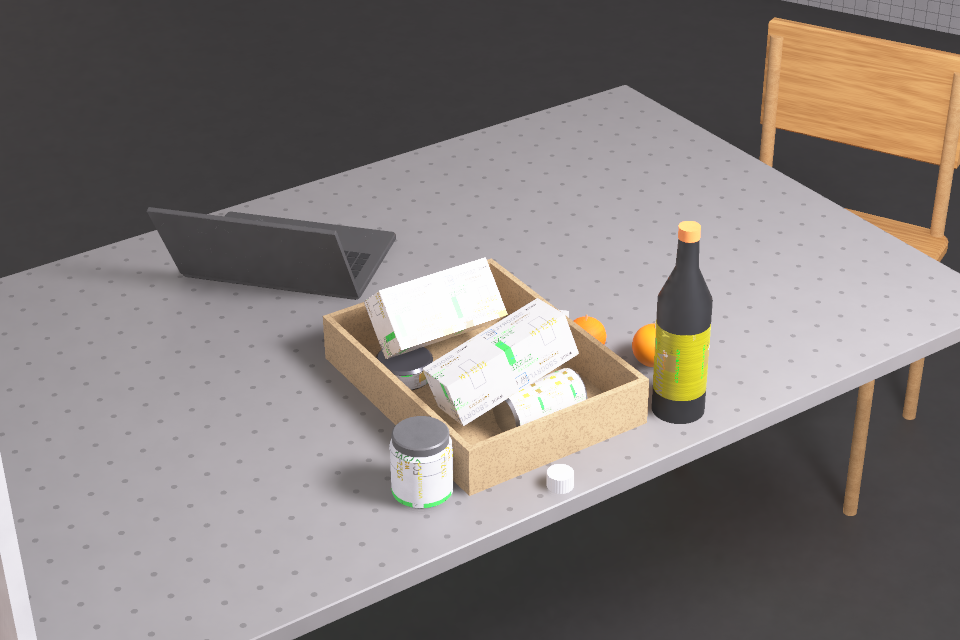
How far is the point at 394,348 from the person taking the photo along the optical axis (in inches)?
98.99

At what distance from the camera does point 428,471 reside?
2281 millimetres

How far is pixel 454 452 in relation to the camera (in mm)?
2341

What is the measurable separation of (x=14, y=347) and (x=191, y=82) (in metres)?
2.772

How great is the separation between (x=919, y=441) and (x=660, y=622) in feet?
2.709

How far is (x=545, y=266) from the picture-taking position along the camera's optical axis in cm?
284.6

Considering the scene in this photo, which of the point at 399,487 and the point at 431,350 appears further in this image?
the point at 431,350

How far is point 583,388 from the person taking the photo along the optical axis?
2.457 m

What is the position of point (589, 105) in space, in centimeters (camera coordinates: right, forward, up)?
(21.0, 335.1, 41.2)

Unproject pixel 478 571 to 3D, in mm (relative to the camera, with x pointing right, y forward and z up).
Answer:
(-3, 3407, -491)

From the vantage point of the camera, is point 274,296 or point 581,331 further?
point 274,296

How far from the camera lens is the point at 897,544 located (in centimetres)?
346.4

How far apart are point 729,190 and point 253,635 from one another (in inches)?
52.28

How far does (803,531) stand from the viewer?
3.500 m

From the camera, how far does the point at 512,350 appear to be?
2.390 meters

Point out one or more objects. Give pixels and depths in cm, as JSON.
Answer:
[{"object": "jar", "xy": [421, 462], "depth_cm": 227.2}, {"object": "cap", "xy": [560, 478], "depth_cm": 233.6}]

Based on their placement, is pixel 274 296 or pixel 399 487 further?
pixel 274 296

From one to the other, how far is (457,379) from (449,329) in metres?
0.186
